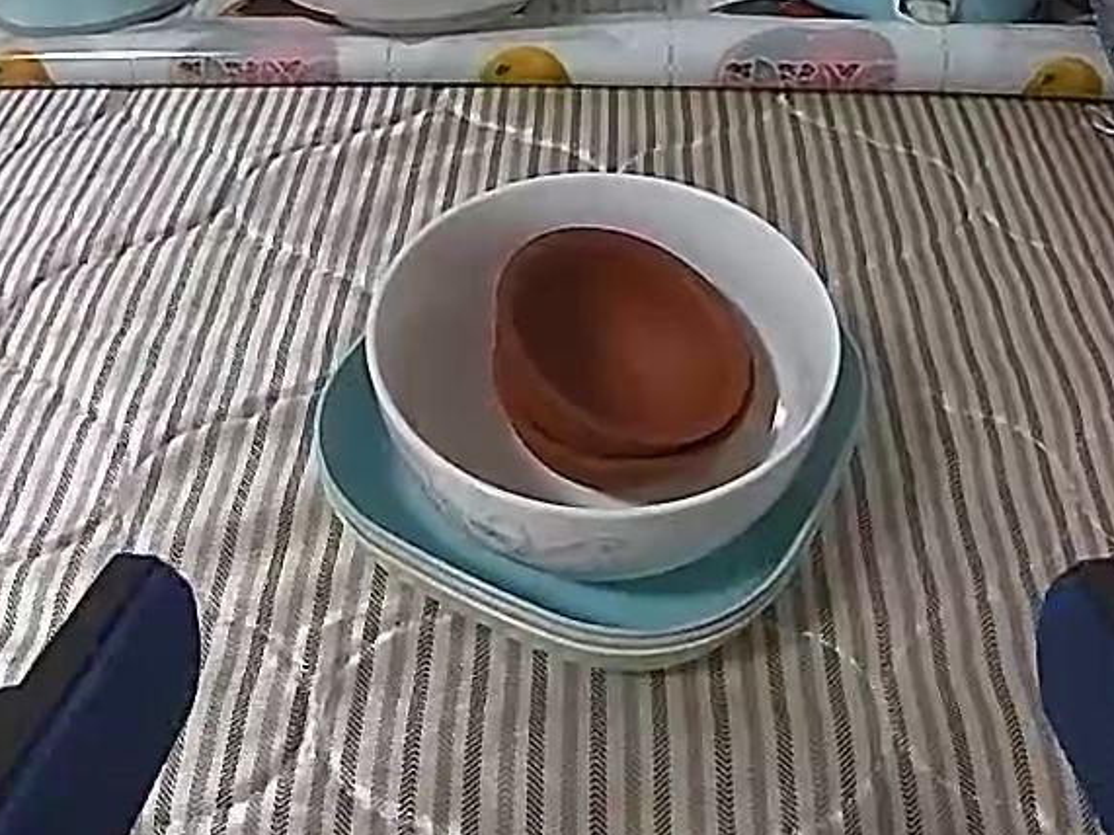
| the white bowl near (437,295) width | 11.9 cm |
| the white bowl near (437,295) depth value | 32.0 cm |
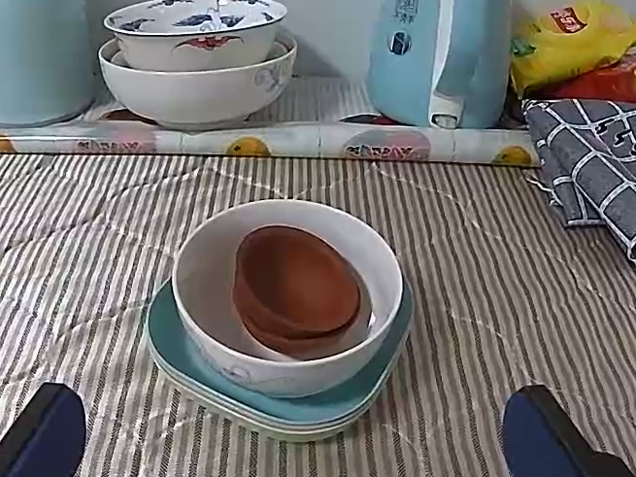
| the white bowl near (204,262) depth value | 32.5 cm |
